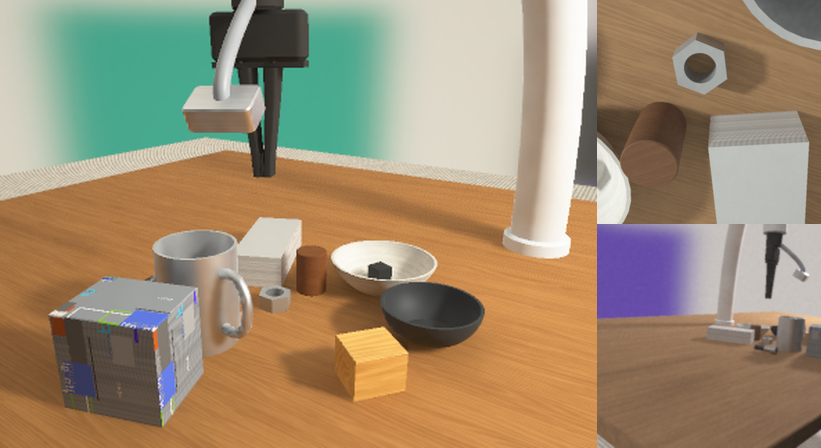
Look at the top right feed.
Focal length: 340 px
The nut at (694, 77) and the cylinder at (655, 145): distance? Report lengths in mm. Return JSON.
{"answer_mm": 53}

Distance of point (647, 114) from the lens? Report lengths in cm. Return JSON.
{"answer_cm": 22.8}

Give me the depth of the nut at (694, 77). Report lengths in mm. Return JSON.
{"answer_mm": 222}

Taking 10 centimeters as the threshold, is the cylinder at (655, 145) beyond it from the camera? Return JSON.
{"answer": true}

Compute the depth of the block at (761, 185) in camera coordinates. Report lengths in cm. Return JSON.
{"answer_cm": 22.6}

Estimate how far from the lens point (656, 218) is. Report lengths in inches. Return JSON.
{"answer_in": 11.8}

